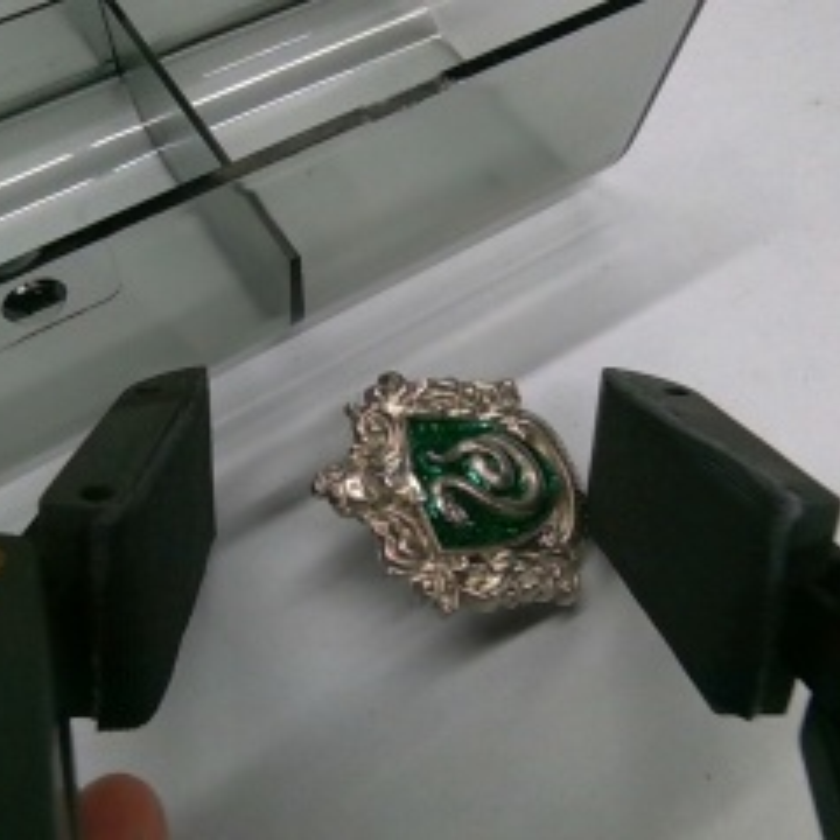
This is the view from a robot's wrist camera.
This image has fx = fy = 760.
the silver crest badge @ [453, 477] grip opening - 4 cm
